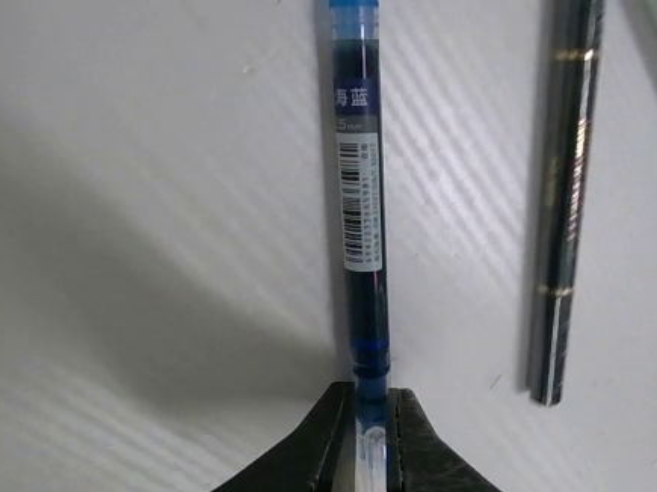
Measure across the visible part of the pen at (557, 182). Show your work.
Actual size ≈ 1.0 cm
Endpoints: (542, 181), (584, 185)
Apparent size = √((584 − 542)² + (185 − 181)²) = 42 px
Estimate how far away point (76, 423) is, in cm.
12.9
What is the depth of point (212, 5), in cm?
10.8
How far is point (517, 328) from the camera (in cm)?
16.5
